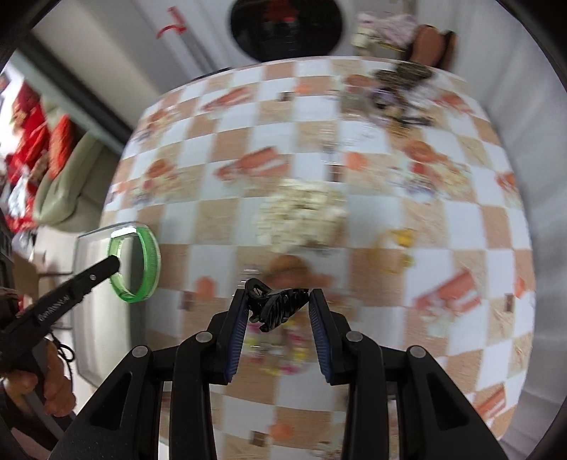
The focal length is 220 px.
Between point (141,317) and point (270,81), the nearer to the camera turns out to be point (141,317).
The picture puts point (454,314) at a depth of 19 centimeters.
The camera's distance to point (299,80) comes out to 32 centimeters.
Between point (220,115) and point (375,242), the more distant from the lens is point (220,115).
